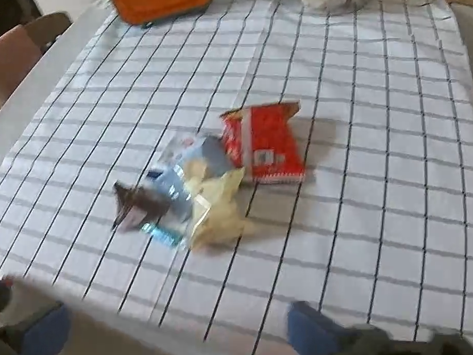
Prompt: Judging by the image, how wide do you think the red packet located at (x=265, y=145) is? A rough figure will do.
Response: 8 centimetres

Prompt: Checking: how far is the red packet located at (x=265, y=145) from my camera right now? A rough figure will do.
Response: 41 centimetres

